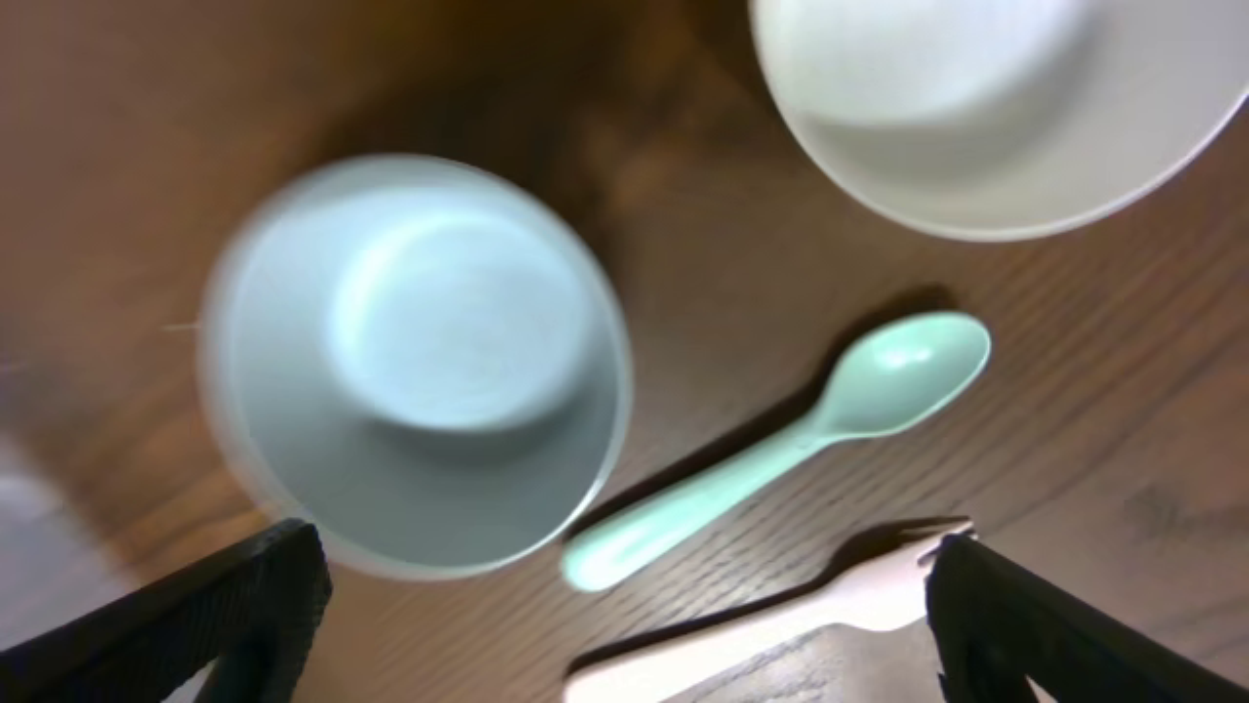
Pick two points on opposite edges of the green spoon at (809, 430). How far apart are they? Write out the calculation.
Real span ≈ 16.3 cm
Edges: (568, 581), (980, 324)
Span in the image = √((980 - 568)² + (581 - 324)²) = 486 px
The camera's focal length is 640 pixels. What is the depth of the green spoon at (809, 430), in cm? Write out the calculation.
Depth = focal length · real span / span in the image = 640 · 16.3 / 486 = 21.5 cm
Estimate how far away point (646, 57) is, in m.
0.20
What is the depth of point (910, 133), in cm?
19.8
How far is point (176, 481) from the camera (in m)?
0.24
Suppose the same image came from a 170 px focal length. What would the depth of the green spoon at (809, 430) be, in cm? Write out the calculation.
Depth = focal length · real span / span in the image = 170 · 16.3 / 486 = 5.7 cm
